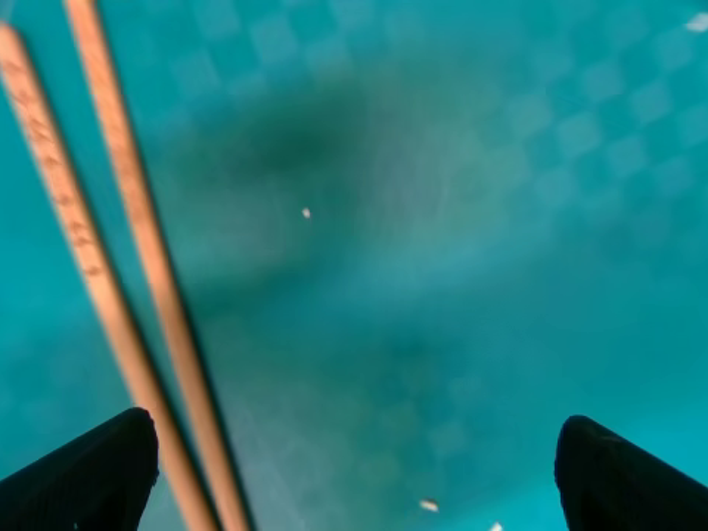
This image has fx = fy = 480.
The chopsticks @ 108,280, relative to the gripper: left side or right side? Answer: Left
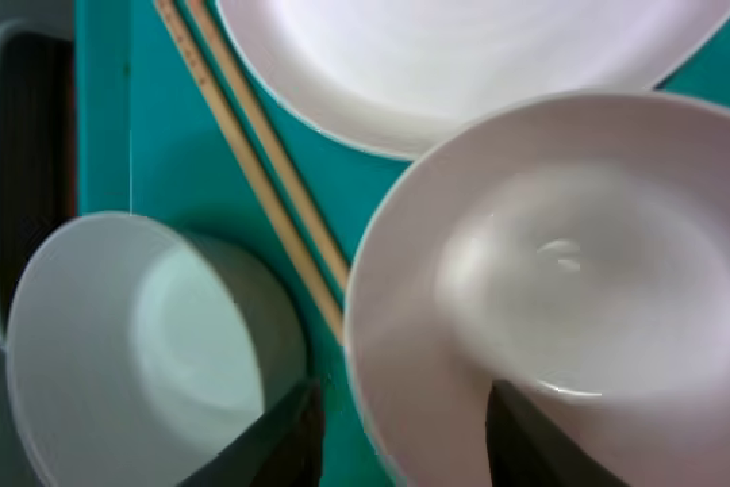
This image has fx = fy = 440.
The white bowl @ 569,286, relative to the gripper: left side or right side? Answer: Right
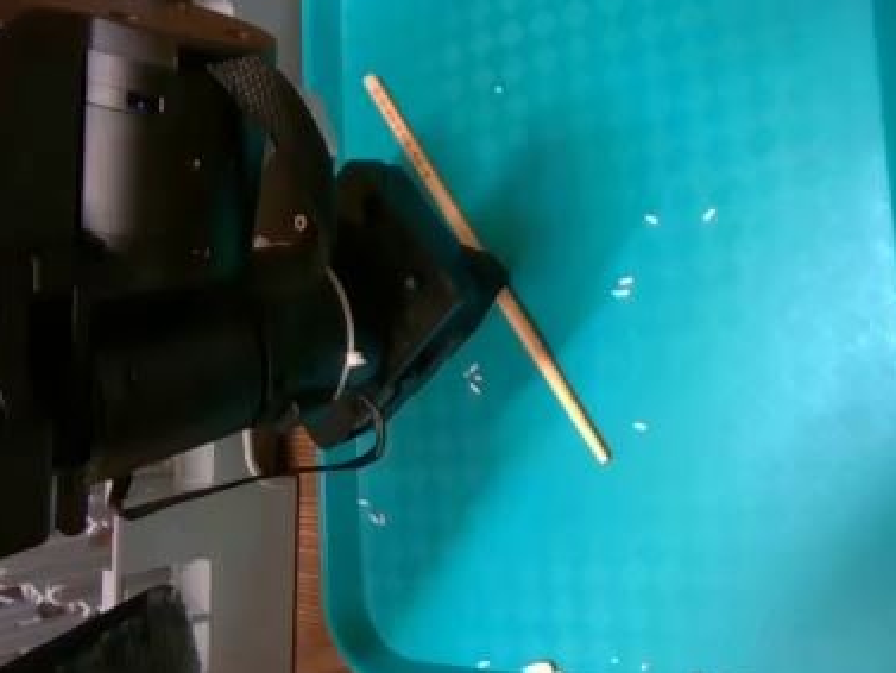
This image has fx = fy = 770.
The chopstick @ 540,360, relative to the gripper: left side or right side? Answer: Left
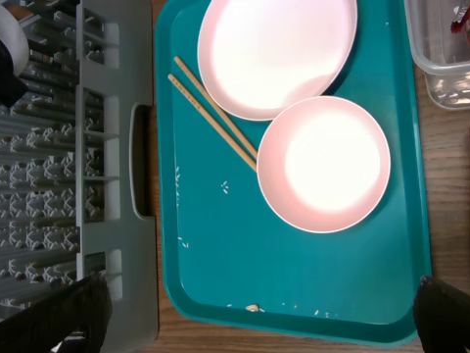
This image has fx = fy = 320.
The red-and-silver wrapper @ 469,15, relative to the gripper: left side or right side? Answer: Right
